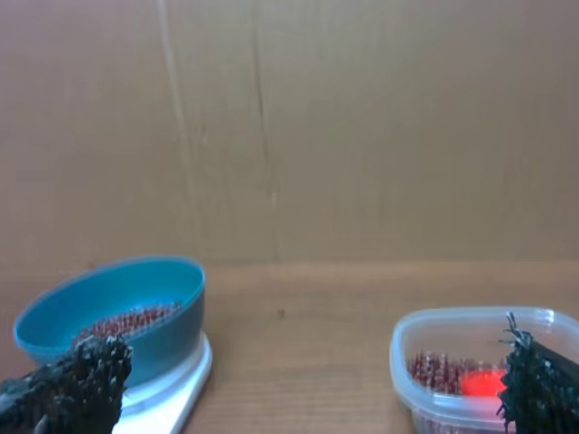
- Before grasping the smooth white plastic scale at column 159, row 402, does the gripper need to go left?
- Yes
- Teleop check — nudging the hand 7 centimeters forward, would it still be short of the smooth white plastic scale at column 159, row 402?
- Yes
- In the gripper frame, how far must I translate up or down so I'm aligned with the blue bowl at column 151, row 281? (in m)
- Down by 0.188 meters
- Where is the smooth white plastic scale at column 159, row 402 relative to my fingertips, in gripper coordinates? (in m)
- Left by 0.144 meters, down by 0.222 meters, forward by 0.171 meters
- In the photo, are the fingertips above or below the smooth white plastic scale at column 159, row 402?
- Above
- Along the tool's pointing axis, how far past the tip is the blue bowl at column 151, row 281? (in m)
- ~0.308 meters
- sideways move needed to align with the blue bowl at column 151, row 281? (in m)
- Left by 0.200 meters
